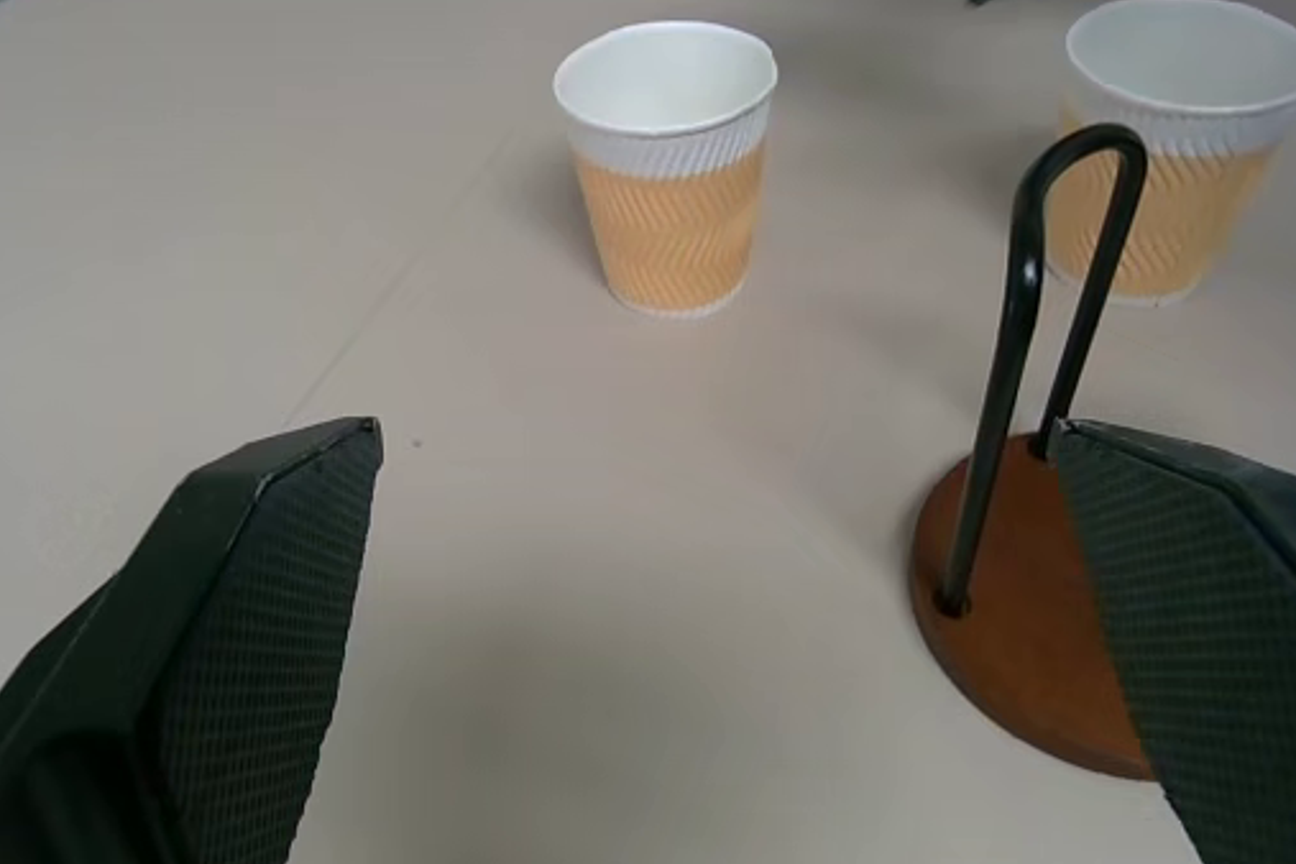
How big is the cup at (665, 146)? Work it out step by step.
Actual size: about 10.4 cm
Opposite edges: (665, 24), (665, 315)
Apparent size = 315 - 24 = 291 px
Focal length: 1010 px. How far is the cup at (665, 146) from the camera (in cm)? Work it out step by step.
Depth = focal length * actual size / apparent size = 1010 * 10.4 / 291 = 36.1 cm
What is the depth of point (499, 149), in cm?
46.4
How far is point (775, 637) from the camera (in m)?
0.283
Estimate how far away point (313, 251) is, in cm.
42.7
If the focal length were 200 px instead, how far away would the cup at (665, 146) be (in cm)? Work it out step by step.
Depth = focal length * actual size / apparent size = 200 * 10.4 / 291 = 7.1 cm
